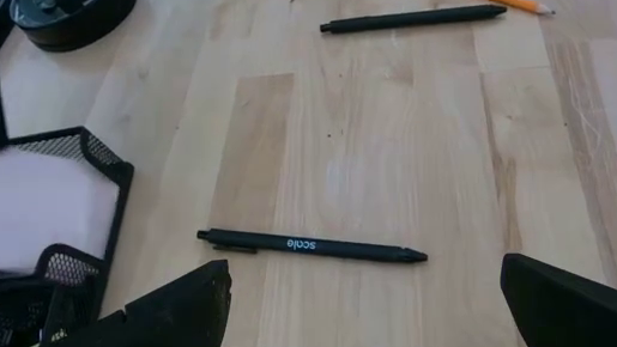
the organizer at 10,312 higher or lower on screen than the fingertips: Lower.
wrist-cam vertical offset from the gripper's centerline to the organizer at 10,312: 9.0 cm down.
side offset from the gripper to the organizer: 20.7 cm left.
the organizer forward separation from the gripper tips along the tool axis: 10.2 cm.
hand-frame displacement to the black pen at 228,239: 7.5 cm left, 5.3 cm down, 12.9 cm forward.
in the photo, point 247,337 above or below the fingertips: Below.
